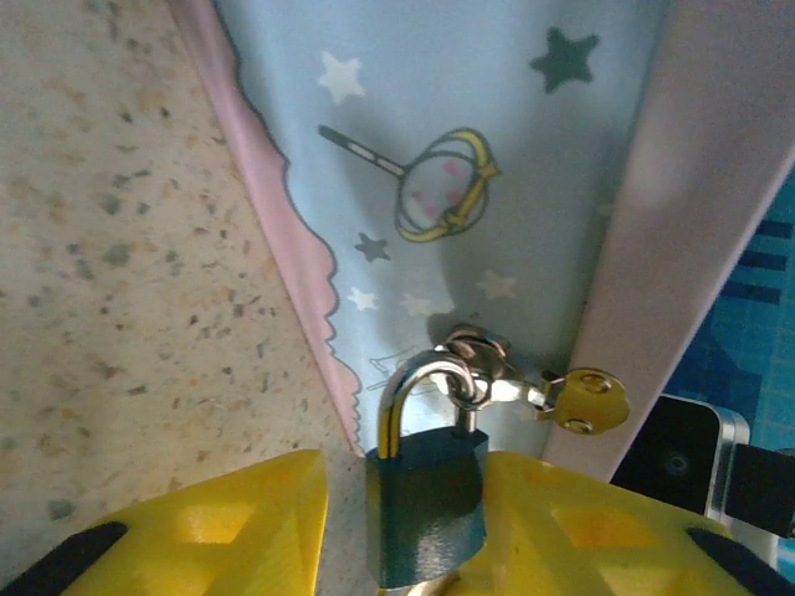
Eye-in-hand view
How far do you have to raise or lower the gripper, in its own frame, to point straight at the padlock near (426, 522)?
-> 0.3 cm down
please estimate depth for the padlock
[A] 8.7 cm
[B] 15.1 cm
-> [A] 8.7 cm
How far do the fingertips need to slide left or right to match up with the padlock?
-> 0.4 cm right
